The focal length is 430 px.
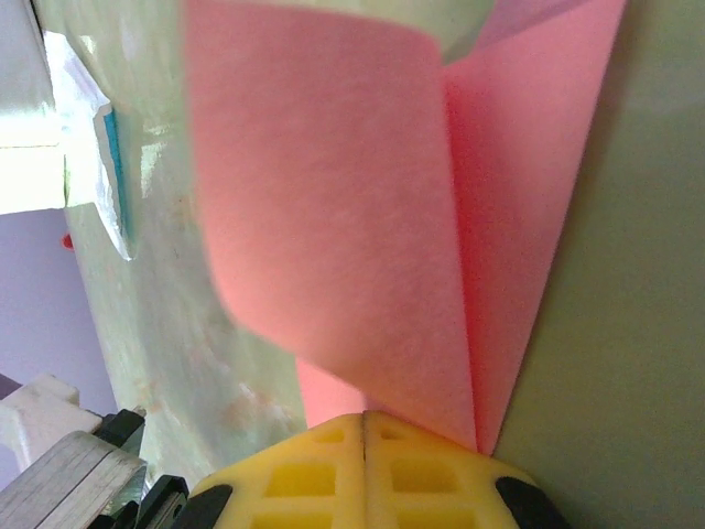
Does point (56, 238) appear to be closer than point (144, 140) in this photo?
No

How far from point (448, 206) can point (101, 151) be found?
0.785 ft

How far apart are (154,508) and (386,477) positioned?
15.4 cm

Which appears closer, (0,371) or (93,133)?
(93,133)

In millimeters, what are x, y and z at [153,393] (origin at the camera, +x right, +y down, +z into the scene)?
(-155, 99, 328)

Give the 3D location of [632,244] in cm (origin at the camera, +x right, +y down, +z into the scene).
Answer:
(3.1, -0.2, 4.8)

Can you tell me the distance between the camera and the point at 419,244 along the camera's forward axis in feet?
0.21

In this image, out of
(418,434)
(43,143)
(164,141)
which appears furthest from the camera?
(43,143)

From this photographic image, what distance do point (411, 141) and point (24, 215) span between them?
720mm

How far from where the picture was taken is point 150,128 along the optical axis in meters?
0.18

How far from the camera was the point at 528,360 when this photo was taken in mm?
62

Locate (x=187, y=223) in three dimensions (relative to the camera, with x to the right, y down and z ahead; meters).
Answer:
(-0.066, -0.017, 0.168)

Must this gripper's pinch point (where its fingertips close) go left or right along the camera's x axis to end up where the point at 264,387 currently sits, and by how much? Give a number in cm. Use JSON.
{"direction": "left", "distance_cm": 3.2}

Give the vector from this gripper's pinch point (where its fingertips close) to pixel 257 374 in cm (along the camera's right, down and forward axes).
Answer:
(-3.6, 0.1, 5.4)

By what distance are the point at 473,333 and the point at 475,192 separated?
0.02m

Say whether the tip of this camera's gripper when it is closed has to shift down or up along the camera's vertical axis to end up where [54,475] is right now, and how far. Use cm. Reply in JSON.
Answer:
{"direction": "down", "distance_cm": 2.2}

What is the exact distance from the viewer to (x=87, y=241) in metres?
0.43

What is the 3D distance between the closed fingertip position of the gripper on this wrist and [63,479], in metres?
0.09

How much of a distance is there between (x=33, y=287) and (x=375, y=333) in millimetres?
709

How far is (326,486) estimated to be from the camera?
0.07 metres

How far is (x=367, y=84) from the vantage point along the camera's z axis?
60 mm

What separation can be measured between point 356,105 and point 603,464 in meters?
0.06

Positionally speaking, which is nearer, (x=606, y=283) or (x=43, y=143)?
(x=606, y=283)

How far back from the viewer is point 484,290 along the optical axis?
0.07 meters

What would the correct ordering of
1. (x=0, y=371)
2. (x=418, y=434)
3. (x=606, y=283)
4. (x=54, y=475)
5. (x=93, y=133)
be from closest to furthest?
(x=606, y=283)
(x=418, y=434)
(x=54, y=475)
(x=93, y=133)
(x=0, y=371)

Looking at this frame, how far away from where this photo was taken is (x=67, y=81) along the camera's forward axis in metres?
0.25

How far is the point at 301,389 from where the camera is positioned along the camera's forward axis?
0.398ft
